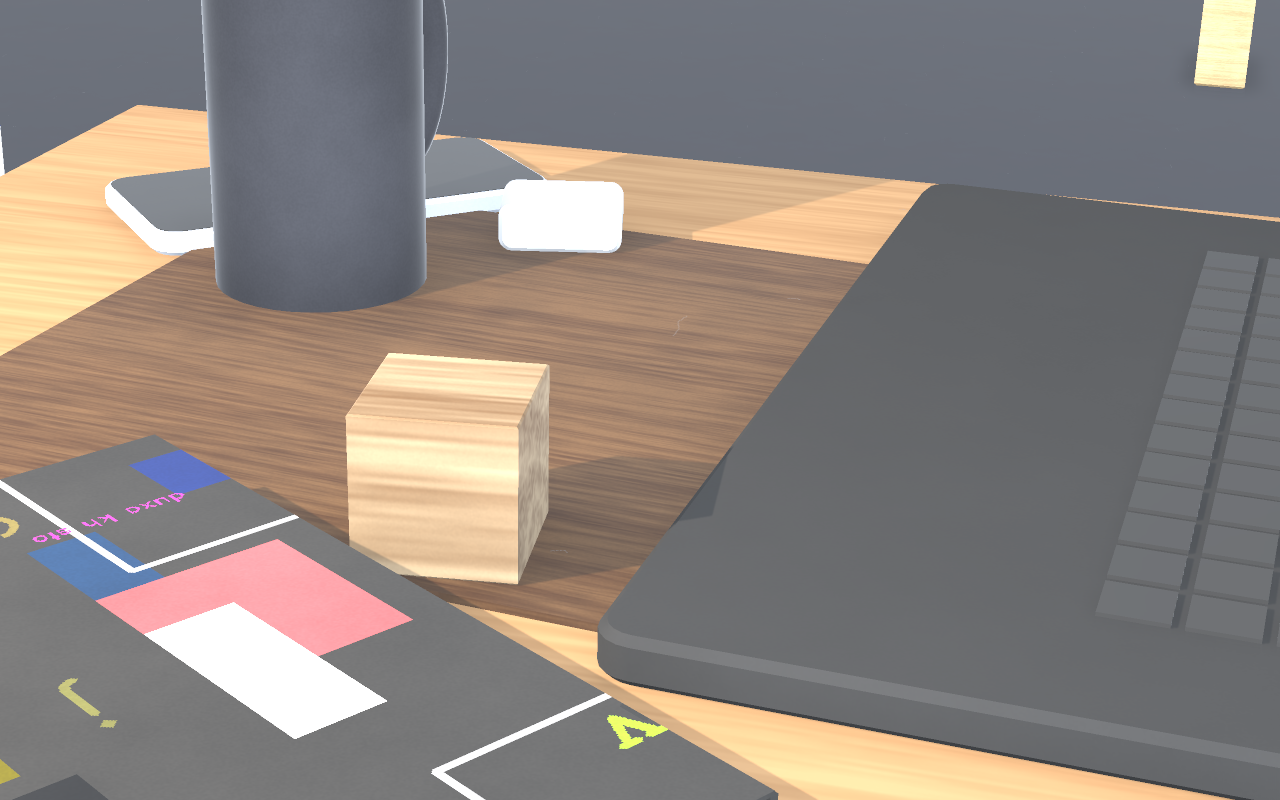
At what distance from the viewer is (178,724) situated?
40.6cm

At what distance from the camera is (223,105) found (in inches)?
25.67

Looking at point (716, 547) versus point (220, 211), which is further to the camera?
point (220, 211)

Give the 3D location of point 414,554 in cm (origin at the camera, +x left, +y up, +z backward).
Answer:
(5.2, -3.5, -50.4)

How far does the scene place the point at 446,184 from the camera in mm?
770

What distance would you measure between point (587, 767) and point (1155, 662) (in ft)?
0.433

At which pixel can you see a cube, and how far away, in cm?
(449, 466), 49.5 cm

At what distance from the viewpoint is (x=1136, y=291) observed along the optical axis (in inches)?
26.43

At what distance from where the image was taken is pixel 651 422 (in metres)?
0.594

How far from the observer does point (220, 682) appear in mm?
421

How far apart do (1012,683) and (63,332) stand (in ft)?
1.063

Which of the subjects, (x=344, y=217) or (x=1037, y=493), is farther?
(x=344, y=217)

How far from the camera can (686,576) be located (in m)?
0.488

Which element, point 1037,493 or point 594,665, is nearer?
point 594,665

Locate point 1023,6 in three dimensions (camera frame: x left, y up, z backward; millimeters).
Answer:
(-721, 740, -4142)

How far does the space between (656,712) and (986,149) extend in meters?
2.850

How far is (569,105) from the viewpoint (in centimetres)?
340.3

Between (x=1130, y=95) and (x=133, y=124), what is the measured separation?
2881 millimetres
